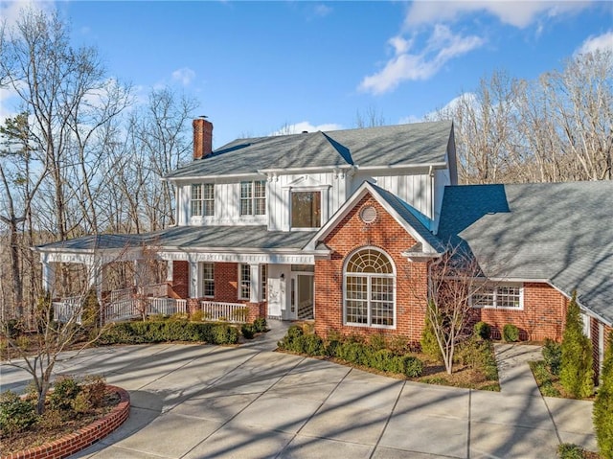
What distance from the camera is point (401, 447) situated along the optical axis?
24.1ft

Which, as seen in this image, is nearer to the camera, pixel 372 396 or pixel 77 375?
pixel 372 396

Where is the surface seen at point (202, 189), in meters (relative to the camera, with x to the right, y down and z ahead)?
(-5.51, -2.13, 21.09)

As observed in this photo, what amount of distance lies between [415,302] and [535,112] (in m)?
31.5

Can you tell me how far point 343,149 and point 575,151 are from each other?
2332 cm

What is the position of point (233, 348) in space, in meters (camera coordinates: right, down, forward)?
(-2.60, 4.21, 14.09)

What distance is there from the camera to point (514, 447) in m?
7.31

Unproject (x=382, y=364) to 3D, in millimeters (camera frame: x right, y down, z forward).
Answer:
(2204, 3909, 11508)

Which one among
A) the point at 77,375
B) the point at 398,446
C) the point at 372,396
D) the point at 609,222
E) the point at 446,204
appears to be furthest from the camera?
the point at 446,204

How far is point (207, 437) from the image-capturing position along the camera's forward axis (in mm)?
7758

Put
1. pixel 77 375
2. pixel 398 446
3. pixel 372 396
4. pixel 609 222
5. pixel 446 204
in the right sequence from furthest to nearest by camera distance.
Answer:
pixel 446 204 > pixel 609 222 > pixel 77 375 > pixel 372 396 > pixel 398 446

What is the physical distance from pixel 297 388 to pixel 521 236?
1126 cm

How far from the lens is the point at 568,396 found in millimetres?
9688

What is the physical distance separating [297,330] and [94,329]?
7.67 metres

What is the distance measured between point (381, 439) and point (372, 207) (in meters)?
7.91

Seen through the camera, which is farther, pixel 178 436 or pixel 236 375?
pixel 236 375

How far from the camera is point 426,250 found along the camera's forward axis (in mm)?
12922

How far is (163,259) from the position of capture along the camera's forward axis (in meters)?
18.7

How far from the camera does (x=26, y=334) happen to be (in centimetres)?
1667

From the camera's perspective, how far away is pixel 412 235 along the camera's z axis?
1319 centimetres

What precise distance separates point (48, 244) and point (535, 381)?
64.9ft

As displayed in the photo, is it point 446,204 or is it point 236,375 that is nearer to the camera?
point 236,375

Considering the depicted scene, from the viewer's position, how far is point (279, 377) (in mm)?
11180
